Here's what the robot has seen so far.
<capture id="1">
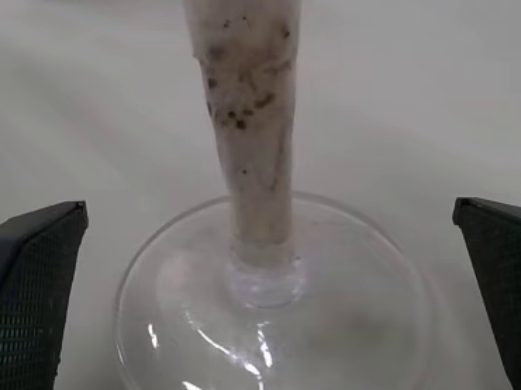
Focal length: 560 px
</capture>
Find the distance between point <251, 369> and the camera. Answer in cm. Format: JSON {"result_cm": 11.4}
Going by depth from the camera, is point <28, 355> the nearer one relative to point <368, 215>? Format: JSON {"result": true}
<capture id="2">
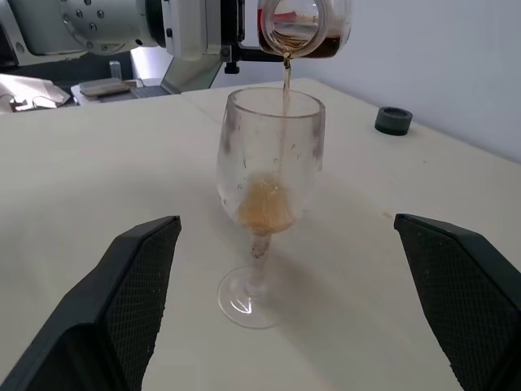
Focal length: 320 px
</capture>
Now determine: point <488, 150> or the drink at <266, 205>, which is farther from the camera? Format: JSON {"result": "point <488, 150>"}
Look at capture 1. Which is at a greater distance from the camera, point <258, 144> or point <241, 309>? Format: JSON {"result": "point <241, 309>"}
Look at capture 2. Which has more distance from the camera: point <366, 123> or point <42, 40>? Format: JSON {"result": "point <366, 123>"}
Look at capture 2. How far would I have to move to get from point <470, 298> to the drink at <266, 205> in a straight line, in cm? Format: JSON {"result_cm": 13.7}
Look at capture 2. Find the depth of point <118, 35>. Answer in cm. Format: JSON {"result_cm": 24.5}
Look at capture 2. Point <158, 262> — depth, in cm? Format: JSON {"result_cm": 8.3}
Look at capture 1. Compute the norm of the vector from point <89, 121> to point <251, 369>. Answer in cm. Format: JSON {"result_cm": 10.5}
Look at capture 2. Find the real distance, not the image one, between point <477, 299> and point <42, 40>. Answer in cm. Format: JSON {"result_cm": 32.0}
